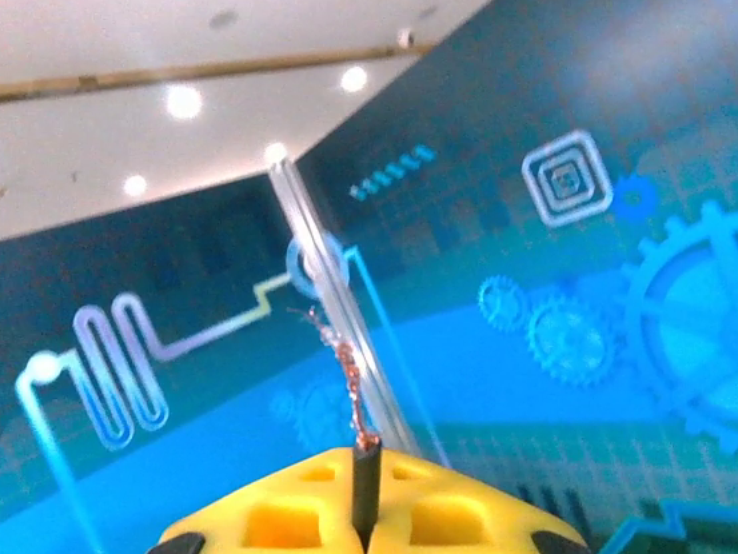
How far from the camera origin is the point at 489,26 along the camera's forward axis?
611 millimetres

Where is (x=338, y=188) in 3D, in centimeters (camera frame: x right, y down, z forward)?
(-5.3, -15.0, 89.6)

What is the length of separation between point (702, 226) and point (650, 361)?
0.554 feet

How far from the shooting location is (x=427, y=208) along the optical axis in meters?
0.772

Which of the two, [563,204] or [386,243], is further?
[386,243]

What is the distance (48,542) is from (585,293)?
74.1 centimetres

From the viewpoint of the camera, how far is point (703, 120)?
1.615 ft

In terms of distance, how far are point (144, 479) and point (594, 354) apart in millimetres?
633

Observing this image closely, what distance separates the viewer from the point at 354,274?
0.942 m

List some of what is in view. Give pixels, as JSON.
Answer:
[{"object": "thin black wire", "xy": [363, 483]}]

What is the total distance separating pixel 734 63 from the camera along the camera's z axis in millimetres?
462

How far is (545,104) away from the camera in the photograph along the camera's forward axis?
0.595 metres

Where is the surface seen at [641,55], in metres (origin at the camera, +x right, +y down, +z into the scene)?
(0.265, -0.216, 0.511)

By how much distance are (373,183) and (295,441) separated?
0.445 metres

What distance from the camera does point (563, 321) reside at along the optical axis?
26.35 inches

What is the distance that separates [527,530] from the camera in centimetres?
6.3

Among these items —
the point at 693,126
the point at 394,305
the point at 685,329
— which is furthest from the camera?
the point at 394,305

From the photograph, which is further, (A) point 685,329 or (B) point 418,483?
(A) point 685,329
